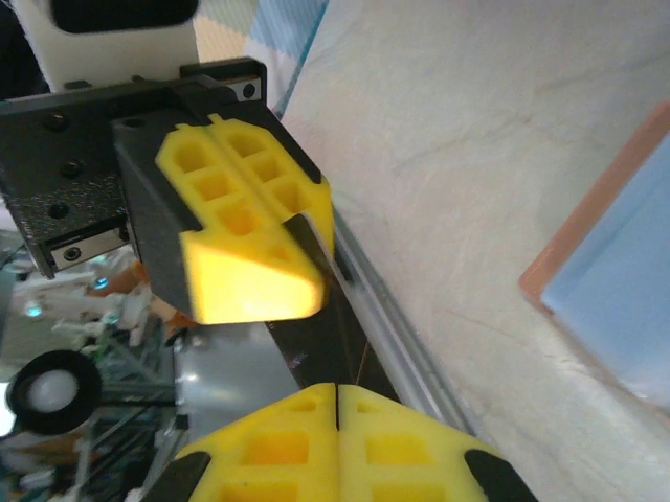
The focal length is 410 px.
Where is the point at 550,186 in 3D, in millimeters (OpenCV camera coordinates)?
(120, -36, 223)

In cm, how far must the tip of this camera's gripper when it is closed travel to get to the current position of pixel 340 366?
2.5

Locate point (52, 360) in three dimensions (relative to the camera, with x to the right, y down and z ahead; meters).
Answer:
(-0.455, 0.177, 0.669)

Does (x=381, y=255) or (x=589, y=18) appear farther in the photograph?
(x=381, y=255)

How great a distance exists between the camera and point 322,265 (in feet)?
0.369

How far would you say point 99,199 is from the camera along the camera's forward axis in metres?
0.137

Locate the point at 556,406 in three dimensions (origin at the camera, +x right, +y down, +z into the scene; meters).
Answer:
(0.110, 0.075, 0.197)

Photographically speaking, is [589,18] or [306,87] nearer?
[589,18]

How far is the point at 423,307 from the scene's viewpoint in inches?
11.36

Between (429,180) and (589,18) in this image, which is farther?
(429,180)

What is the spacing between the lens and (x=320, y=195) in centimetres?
12.8

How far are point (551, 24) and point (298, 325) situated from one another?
0.791 feet

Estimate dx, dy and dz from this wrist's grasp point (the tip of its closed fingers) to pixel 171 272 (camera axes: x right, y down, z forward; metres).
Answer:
(-0.049, -0.029, 0.029)

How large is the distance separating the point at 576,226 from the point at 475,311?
7.6 cm

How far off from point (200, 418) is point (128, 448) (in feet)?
11.936

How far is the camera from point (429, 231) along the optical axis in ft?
0.979

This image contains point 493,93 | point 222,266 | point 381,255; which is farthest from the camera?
point 381,255

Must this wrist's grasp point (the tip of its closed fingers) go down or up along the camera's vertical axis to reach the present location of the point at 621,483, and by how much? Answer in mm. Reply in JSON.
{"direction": "down", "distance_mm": 61}

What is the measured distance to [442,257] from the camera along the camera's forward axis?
0.928ft

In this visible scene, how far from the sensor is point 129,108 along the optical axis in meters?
0.126

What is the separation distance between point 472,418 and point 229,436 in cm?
20.6

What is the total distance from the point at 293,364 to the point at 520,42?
0.820 ft

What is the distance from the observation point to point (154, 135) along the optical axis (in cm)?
11.7

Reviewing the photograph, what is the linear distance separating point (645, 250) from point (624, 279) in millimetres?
14

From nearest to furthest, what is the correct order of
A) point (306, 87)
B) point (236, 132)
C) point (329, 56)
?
point (236, 132) → point (329, 56) → point (306, 87)

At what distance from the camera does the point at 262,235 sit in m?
0.111

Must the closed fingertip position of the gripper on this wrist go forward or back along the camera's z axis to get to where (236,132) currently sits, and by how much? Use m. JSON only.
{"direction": "forward", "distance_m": 0.035}
